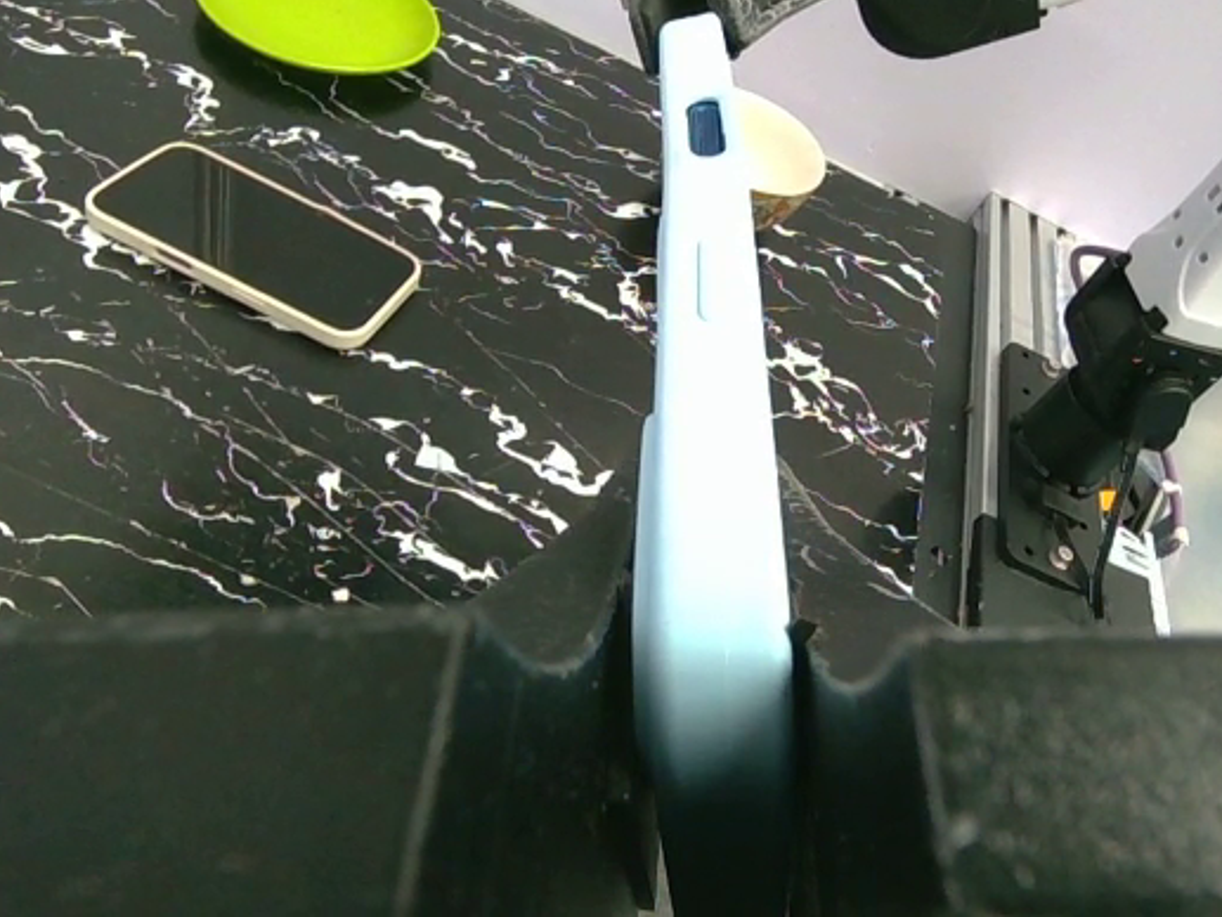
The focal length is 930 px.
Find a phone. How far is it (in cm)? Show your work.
Location: (183, 206)
Opposite edges: (119, 174), (392, 310)
Size in pixels = sqrt((392 - 119)^2 + (310 - 174)^2) = 305 px
Real size ≈ 15.4 cm
Depth = focal length * real size / size in pixels = 930 * 15.4 / 305 = 47.0 cm
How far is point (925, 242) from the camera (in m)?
0.745
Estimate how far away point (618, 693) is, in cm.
7.8
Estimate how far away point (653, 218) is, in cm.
62.5
